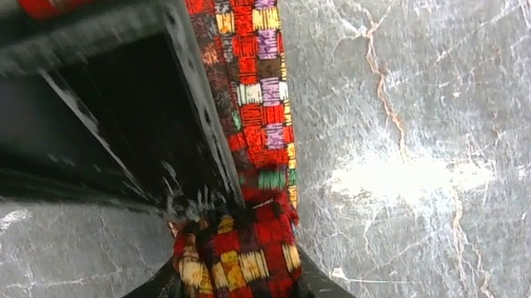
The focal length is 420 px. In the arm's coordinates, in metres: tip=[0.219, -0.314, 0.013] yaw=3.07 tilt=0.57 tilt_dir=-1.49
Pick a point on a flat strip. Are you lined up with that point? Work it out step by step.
Flat strip: at (256, 84)
Where the gripper would land: (241, 253)
Gap right in the image ≈ 0.006 m
Gap up in the image ≈ 0.059 m
Image right, in the arm's axes = (cos(yaw), sin(yaw)) = (cos(3.07), sin(3.07)) = (-0.997, 0.072)
Image up, in the arm's axes = (-sin(yaw), cos(yaw)) = (-0.072, -0.997)
Move = gap right × image right + gap up × image up = 0.006 × (-0.997, 0.072) + 0.059 × (-0.072, -0.997) = (-0.010, -0.058) m
Target = tip + move = (0.219, -0.314) + (-0.010, -0.058) = (0.209, -0.372) m
Length of the move = √((-0.010)² + (-0.058)²) = 0.059 m
Lined up (within 0.02 m)? 0.059 ≥ 0.02, so no
